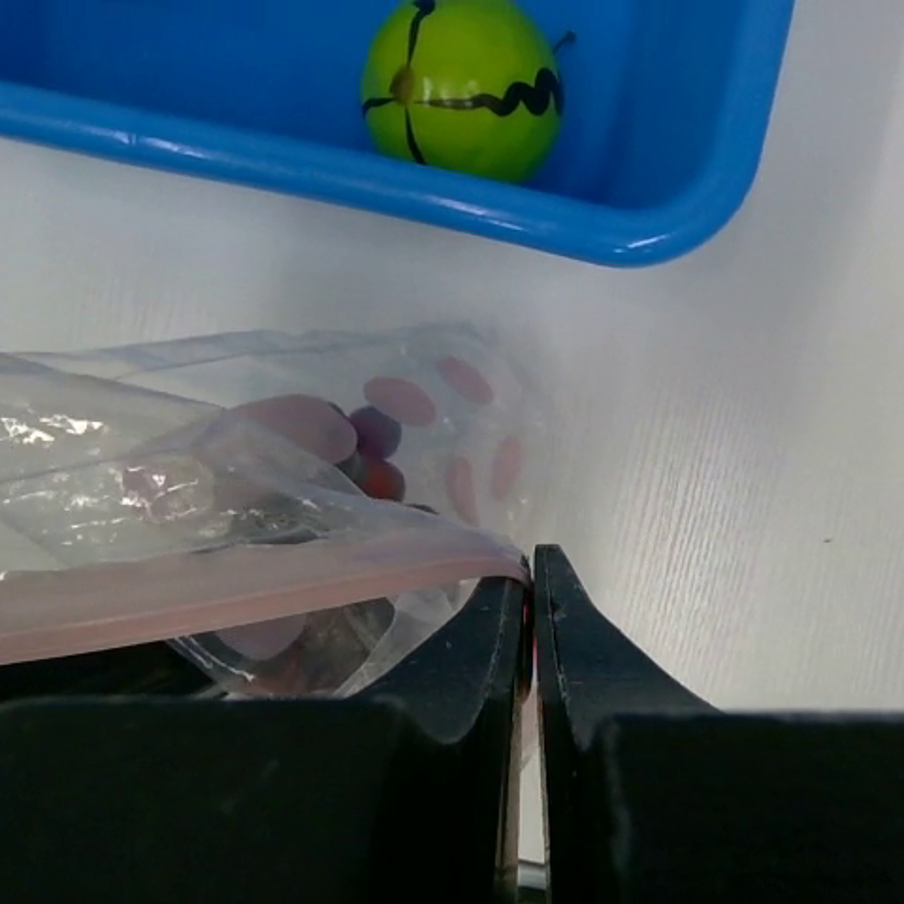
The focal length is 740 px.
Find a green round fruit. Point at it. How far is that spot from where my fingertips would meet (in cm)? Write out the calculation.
Where the fingertips would meet: pixel (533, 558), depth ≈ 14.9 cm
Green round fruit: pixel (462, 80), depth ≈ 27.3 cm
Ahead = object depth - fingertip depth = 27.3 - 14.9 = 12.4 cm
Right of the fingertips ≈ -3.0 cm
Down from the fingertips ≈ -16.1 cm
Straight-line distance = √(ahead² + right² + down²) = √(12.4² + (-3.0)² + (-16.1)²) = 20.5 cm
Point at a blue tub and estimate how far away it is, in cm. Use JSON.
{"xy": [219, 89], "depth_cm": 35.1}
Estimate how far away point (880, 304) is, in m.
0.365
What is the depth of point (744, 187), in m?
0.240
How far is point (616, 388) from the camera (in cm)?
36.6
